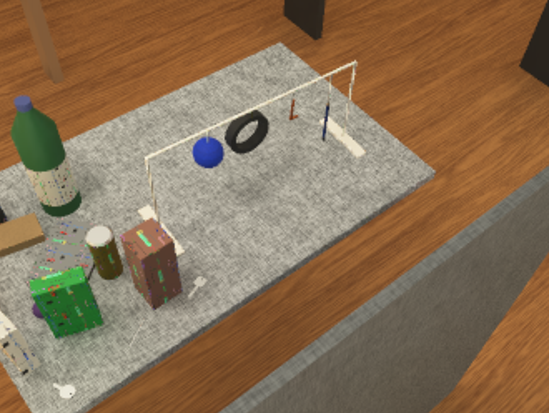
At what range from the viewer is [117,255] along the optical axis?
51.43 inches

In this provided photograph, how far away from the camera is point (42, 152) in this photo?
128.8 centimetres

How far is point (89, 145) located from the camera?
1589 mm

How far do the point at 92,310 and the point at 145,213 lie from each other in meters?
0.294

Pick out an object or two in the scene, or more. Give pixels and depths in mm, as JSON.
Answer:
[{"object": "box", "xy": [152, 262], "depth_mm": 1184}]

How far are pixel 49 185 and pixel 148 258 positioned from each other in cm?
34.5

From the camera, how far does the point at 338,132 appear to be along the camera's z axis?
163.3cm

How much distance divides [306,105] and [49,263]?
78.2cm

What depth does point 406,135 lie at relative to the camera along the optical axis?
9.272 ft

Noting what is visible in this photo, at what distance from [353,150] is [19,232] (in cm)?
81.3

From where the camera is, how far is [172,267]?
1.243 m

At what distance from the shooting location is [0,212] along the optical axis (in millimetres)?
1398

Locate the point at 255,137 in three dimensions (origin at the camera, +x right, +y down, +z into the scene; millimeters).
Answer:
(-43, -157, 1424)

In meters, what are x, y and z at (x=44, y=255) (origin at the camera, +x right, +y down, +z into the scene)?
(-0.496, 0.107, 1.367)

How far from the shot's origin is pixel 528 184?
35.83 inches
